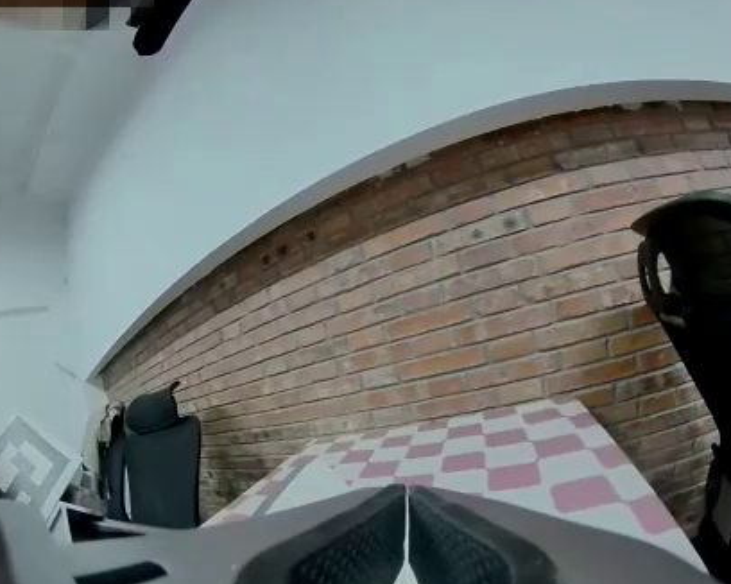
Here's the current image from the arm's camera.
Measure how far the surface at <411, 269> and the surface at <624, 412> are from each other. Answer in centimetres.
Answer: 67.1 centimetres
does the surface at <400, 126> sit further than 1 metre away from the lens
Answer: no
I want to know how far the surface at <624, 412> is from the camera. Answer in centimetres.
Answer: 44.2 centimetres
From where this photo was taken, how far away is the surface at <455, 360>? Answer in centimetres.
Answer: 63.9 centimetres
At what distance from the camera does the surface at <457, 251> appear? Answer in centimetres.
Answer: 65.4 centimetres
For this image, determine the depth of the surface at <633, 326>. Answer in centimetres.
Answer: 45.7 centimetres
